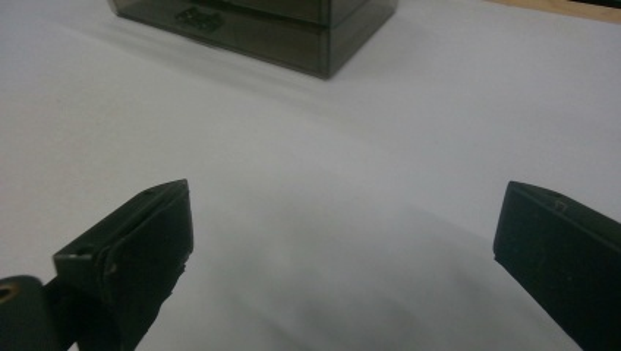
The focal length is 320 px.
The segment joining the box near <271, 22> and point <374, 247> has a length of 163 millimeters.
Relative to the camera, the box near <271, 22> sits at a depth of 214 millimeters.
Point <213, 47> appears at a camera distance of 257 millimeters.
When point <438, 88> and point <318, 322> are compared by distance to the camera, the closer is point <318, 322>.
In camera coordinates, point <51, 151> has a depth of 184 millimeters.
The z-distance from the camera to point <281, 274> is 133 millimeters.
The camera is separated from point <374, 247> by 140 millimeters.
